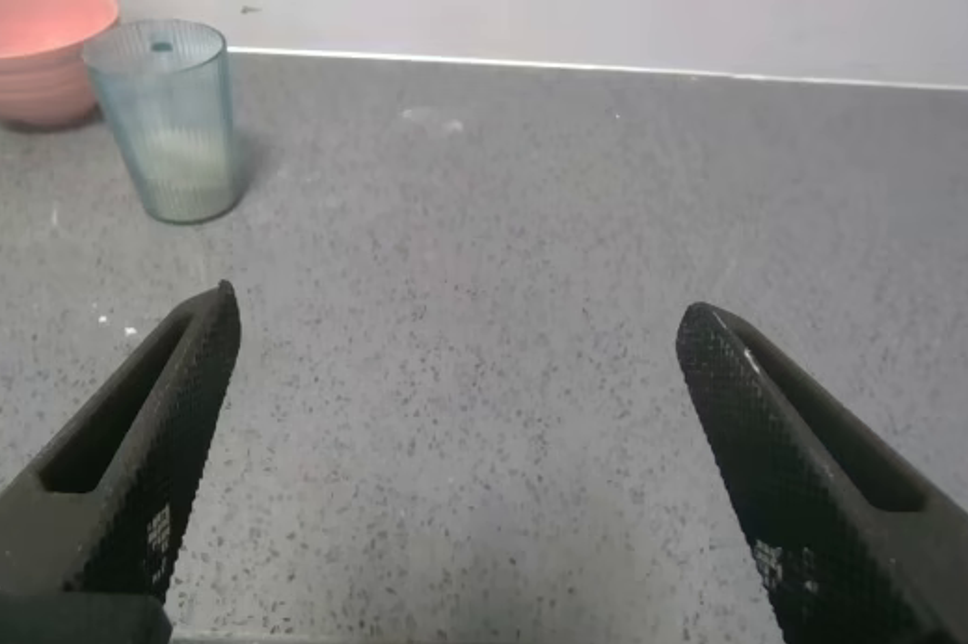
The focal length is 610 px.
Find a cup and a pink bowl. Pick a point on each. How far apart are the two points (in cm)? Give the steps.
Cup: at (153, 56), depth: about 39.0 cm
Pink bowl: at (8, 71), depth: about 43.1 cm
Difference across the image: about 12.3 cm
Depth difference = 43.1 - 39.0 = 4.1 cm
Straight-line distance = sqrt(difference across the image^2 + depth difference^2) = sqrt(12.3^2 + 4.1^2) = 13.0 cm
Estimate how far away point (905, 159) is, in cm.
52.0
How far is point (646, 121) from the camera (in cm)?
54.7
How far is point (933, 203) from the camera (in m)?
0.47
